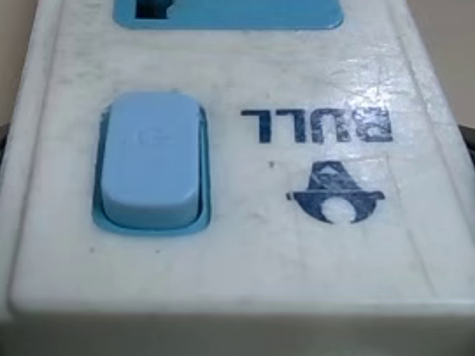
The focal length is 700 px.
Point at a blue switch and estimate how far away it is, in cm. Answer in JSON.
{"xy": [155, 165], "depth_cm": 7.6}
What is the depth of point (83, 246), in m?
0.07
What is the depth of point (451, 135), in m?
0.08
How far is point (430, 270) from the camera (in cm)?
7.0
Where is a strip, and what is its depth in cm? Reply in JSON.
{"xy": [235, 16], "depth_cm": 10.1}
